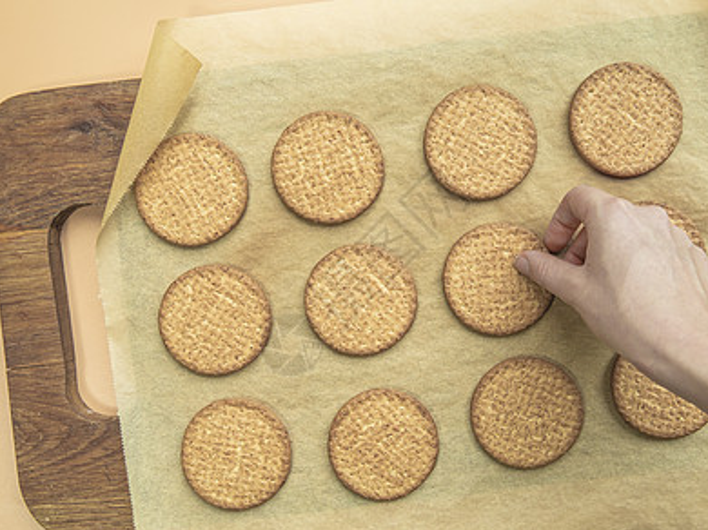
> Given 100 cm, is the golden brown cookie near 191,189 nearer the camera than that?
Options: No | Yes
Yes
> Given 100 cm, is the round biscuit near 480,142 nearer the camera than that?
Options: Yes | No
Yes
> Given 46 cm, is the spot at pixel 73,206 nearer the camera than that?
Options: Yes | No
No
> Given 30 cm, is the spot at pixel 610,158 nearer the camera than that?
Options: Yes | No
No
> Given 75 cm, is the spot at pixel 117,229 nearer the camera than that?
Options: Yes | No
Yes
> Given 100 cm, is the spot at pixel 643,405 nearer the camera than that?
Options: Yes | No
Yes
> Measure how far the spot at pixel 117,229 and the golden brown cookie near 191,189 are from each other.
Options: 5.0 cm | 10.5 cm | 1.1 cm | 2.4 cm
5.0 cm
